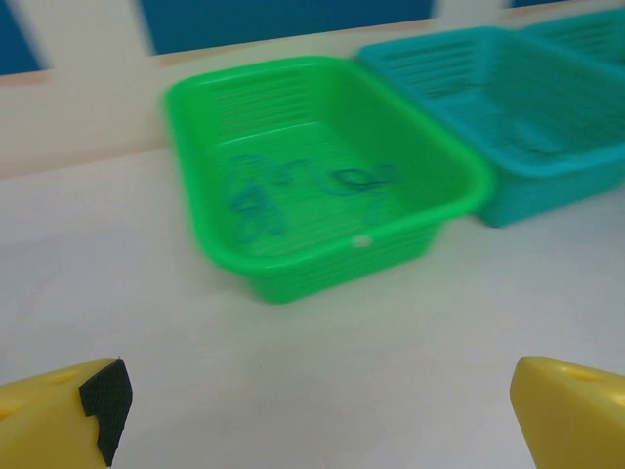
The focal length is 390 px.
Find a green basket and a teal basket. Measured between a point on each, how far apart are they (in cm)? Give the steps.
Green basket: at (324, 183), depth ≈ 48.6 cm
Teal basket: at (541, 111), depth ≈ 54.9 cm
Difference in the image plane ≈ 33.5 cm
Depth difference = 54.9 − 48.6 = 6.3 cm
Distance = √(difference in the image plane² + depth difference²) = √(33.5² + 6.3²) = 34.1 cm
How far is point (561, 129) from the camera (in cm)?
52.6
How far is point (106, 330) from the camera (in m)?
0.35
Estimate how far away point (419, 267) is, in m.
0.39
